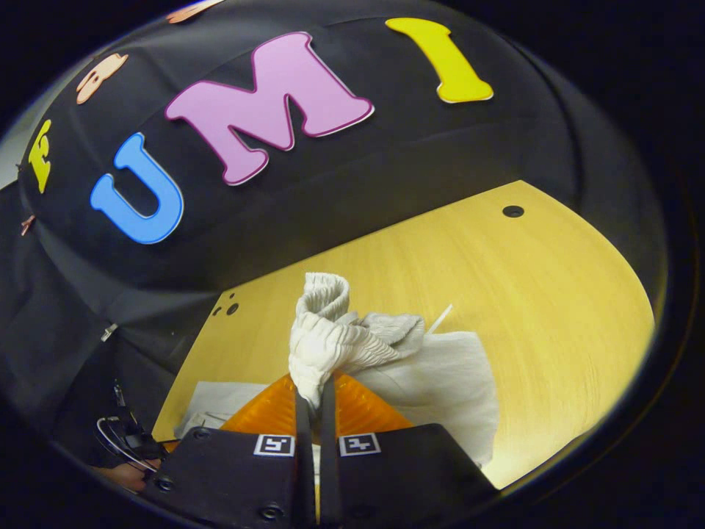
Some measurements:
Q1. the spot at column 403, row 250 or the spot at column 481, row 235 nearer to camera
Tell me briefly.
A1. That's the spot at column 481, row 235.

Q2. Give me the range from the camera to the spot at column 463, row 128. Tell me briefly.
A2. I'd say 41.4 centimeters.

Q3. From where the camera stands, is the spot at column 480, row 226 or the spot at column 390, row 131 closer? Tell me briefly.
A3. The spot at column 390, row 131 is closer.

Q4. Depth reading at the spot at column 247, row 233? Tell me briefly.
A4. 53.0 centimeters from the camera.

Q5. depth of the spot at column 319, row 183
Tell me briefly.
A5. Depth: 47.1 centimeters.

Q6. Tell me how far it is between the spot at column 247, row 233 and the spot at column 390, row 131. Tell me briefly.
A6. My estimate is 42.3 centimeters.

